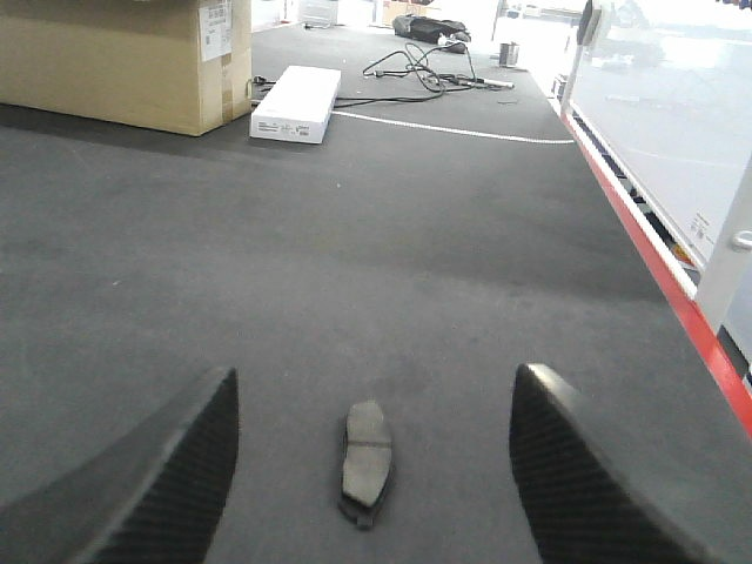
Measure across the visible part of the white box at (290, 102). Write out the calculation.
True span ≈ 14.3 cm
Endpoints: (262, 100), (331, 107)
Apparent span = √((331 - 262)² + (107 - 100)²) = 69 px
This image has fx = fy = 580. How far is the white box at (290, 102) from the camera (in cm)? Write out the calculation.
Depth = focal length × true span / apparent span = 580 × 14.3 / 69 = 120.2 cm
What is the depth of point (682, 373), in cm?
57.0
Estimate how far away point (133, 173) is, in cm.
89.8
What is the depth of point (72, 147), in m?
0.973
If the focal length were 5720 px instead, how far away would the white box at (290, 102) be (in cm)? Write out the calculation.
Depth = focal length × true span / apparent span = 5720 × 14.3 / 69 = 1185.4 cm
